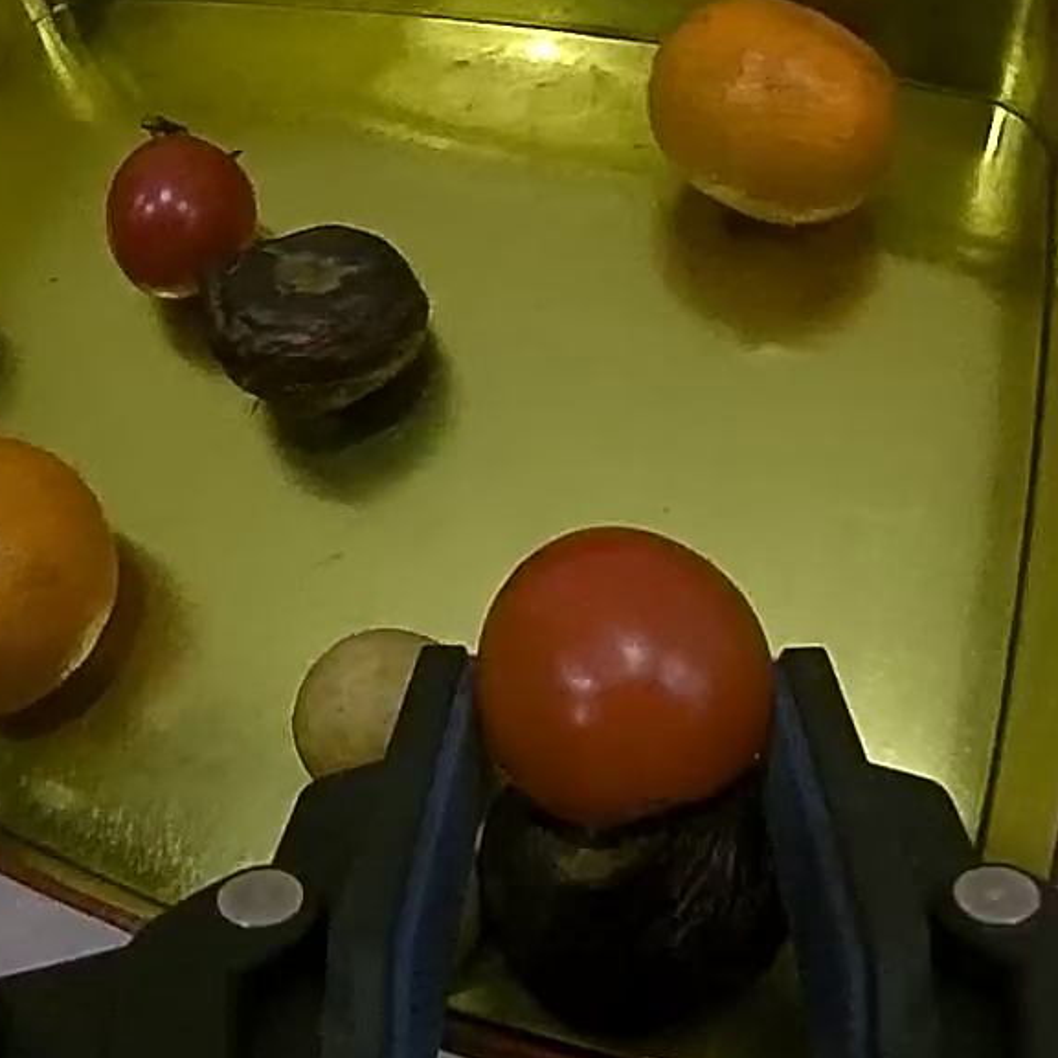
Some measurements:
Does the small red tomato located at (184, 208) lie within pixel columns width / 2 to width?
No.
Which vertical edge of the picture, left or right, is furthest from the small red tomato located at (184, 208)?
Right.
